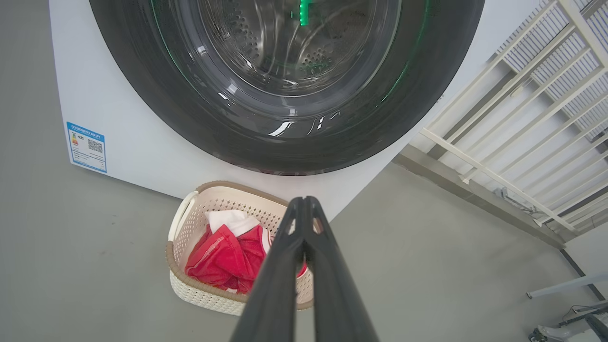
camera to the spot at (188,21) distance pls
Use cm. around 33.1 centimetres
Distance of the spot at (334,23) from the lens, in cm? around 35.8 centimetres
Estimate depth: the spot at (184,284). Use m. around 0.373 metres
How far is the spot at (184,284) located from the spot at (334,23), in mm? around 485 millimetres
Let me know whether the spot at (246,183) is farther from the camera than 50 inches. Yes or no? no
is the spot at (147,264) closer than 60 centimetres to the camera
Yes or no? yes
